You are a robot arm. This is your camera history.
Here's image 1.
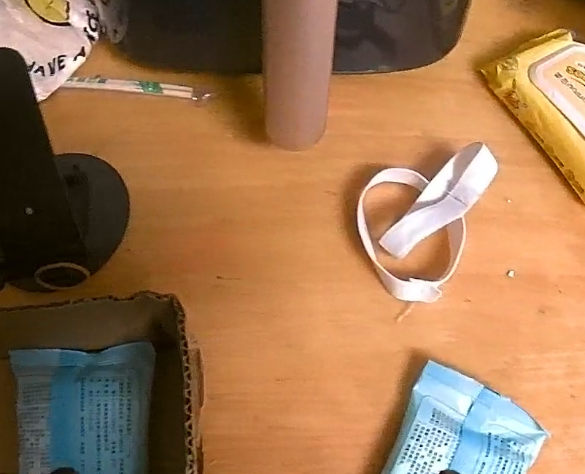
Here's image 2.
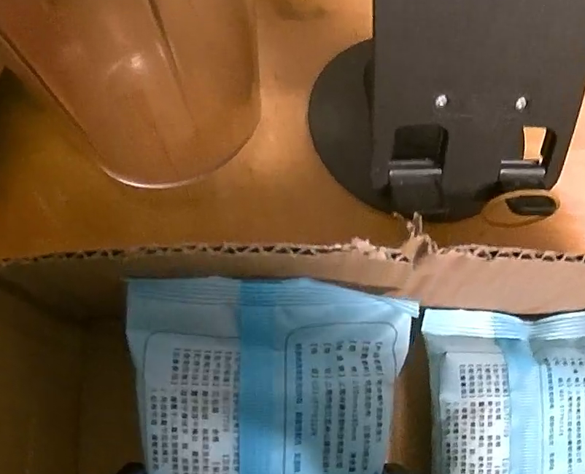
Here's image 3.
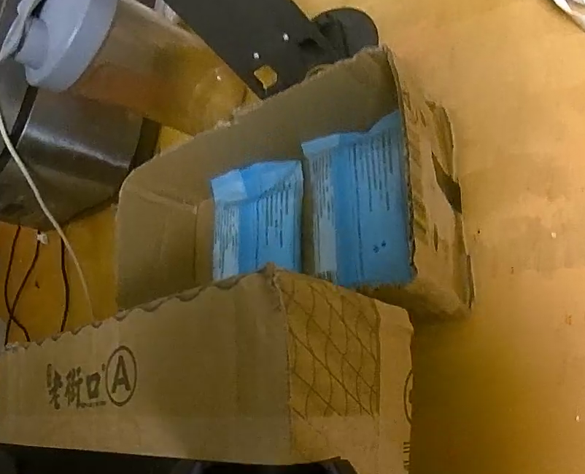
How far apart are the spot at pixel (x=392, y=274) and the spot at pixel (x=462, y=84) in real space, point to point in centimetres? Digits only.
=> 13.3
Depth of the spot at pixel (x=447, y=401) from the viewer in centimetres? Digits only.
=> 27.5
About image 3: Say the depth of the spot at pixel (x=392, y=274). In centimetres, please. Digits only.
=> 28.3
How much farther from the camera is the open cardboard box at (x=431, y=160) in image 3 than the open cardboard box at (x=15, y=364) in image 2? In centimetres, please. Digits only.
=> 12.6
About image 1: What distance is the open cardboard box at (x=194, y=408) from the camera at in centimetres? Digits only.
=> 19.6
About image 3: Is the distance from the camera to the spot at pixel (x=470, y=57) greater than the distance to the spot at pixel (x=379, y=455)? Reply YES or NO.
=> YES
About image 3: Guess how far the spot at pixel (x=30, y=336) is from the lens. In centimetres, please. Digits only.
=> 60.3
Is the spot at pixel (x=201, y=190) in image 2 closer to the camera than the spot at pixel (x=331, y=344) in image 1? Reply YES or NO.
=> YES
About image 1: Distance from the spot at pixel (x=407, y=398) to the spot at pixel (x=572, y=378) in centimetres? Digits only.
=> 10.3
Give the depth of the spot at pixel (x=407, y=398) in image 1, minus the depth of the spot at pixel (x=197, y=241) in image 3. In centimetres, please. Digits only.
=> -16.4
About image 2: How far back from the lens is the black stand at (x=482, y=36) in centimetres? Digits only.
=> 13.1
